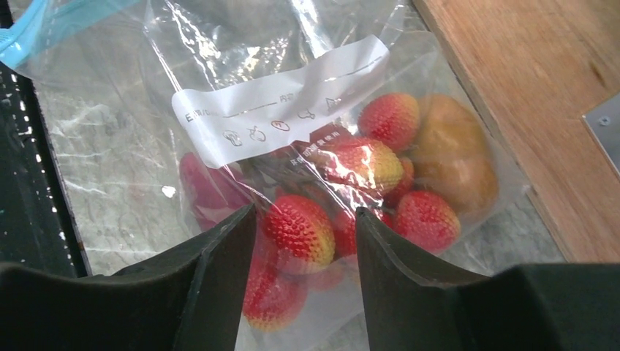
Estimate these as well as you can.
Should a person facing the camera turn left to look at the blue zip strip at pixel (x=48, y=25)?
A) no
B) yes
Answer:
A)
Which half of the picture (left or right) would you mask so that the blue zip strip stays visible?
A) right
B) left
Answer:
A)
